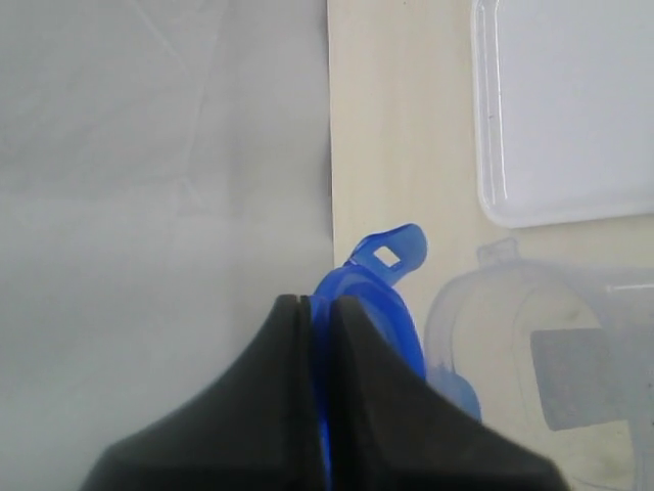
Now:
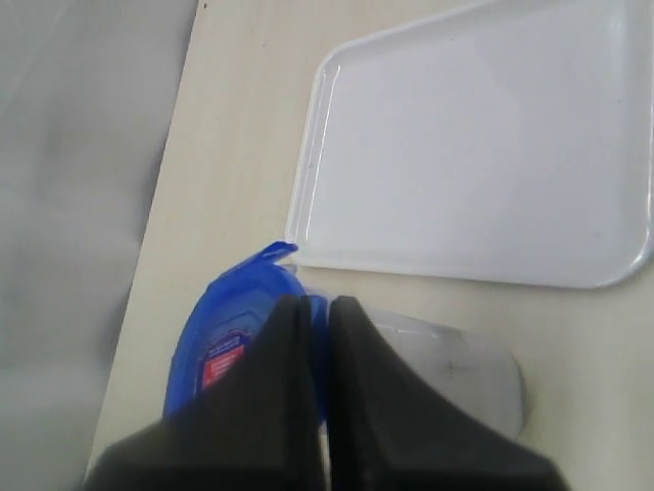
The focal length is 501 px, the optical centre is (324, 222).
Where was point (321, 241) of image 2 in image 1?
[525, 197]
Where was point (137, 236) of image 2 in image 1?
[327, 232]
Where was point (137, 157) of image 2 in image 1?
[308, 156]
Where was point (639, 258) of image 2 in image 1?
out of view
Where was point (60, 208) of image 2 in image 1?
[256, 221]
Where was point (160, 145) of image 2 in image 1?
[326, 139]
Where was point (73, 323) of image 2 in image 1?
hidden
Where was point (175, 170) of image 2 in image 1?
[345, 159]
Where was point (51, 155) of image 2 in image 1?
[238, 176]
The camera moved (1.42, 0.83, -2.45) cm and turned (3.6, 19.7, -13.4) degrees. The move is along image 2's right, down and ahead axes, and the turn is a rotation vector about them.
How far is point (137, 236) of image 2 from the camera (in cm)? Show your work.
Same point in image 1: (327, 232)
Lens distortion: small
Without the rotation = (327, 232) rotated by (-3.6, -19.7, 13.4) degrees = (143, 244)
Parallax in y = 244 - 236 = 8 px, too small to triangulate
Estimated depth ≈ 61.0 cm
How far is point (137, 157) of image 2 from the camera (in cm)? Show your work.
Same point in image 1: (308, 156)
Lens distortion: small
Without the rotation = (308, 156) rotated by (-3.6, -19.7, 13.4) degrees = (142, 161)
Parallax in x = 142 - 137 = 5 px, too small to triangulate
Estimated depth ≈ 61.0 cm
